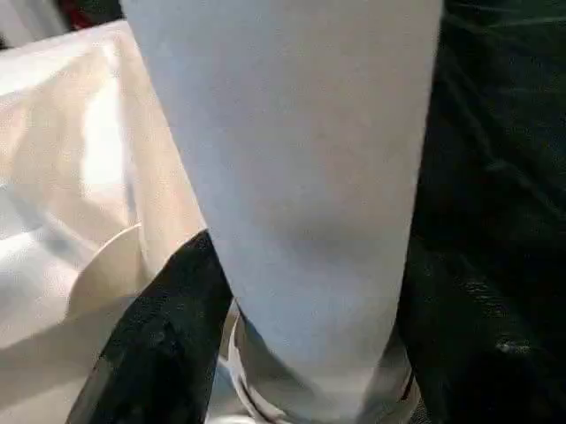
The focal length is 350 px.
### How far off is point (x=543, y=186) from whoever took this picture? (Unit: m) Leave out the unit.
0.198

